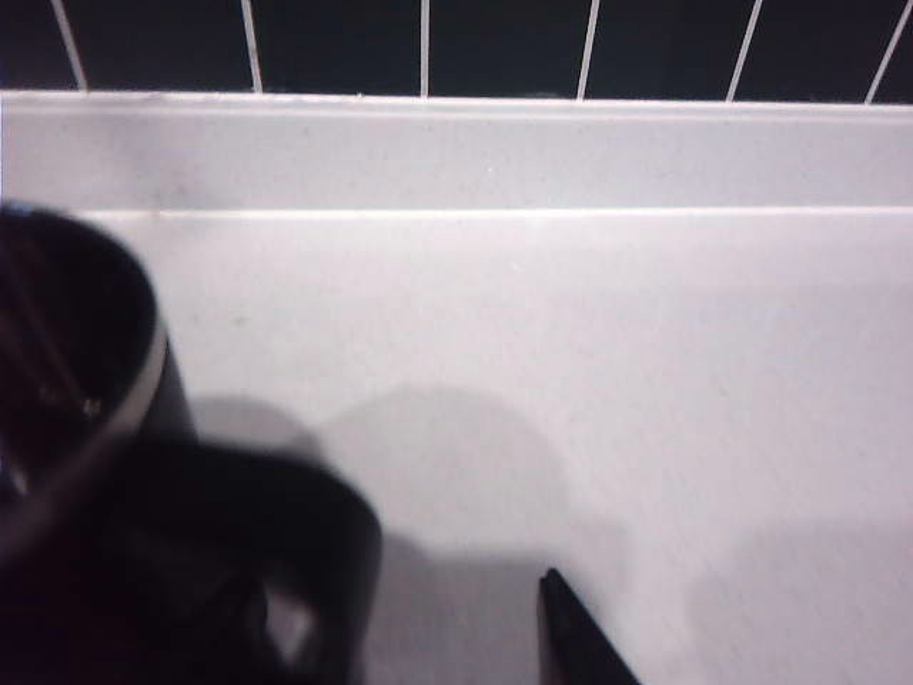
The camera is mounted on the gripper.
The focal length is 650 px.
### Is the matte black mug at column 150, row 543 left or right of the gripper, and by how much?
Roughly 30 mm left for the matte black mug at column 150, row 543.

